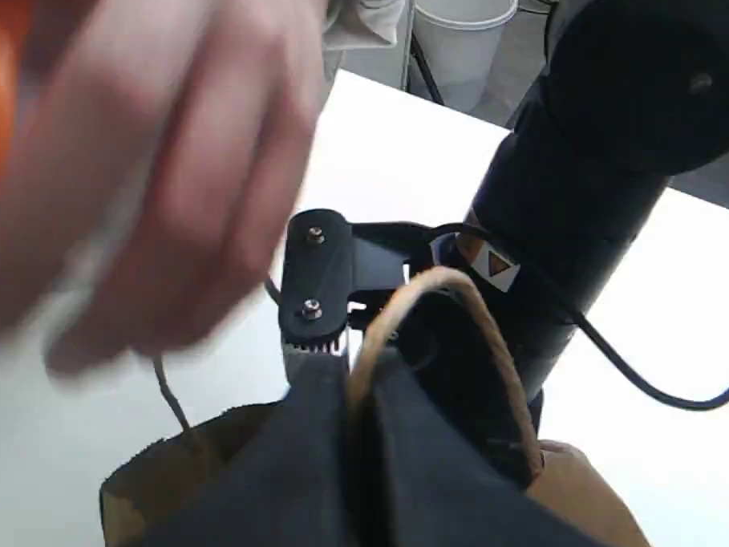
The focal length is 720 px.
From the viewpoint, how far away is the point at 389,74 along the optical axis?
142.0 cm

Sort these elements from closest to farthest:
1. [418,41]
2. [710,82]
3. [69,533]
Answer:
[710,82] → [69,533] → [418,41]

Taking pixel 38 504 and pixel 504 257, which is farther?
pixel 38 504

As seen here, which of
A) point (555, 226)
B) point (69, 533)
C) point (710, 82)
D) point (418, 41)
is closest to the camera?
point (710, 82)

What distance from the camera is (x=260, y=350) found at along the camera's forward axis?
21.31 inches

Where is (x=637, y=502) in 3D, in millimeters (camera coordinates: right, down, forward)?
(174, 146, 482)

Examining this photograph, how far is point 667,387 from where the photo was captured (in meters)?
0.54

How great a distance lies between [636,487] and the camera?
1.606ft

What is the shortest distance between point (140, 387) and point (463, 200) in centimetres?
32.2

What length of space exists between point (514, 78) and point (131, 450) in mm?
1825

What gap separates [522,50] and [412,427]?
7.363 ft

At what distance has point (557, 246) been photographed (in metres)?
0.25

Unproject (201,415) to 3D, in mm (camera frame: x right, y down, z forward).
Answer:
(-113, 98, 504)

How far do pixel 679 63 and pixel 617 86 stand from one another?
0.057 ft

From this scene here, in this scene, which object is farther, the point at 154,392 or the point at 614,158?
the point at 154,392

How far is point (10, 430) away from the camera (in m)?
0.49

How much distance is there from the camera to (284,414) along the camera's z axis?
0.310ft

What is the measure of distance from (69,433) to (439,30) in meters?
1.37

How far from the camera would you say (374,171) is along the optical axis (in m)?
0.68

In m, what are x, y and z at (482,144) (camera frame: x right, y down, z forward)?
(0.115, -0.126, 0.707)

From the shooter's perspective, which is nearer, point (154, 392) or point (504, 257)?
point (504, 257)

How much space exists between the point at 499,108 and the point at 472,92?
0.19 metres

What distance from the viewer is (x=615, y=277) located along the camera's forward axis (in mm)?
604
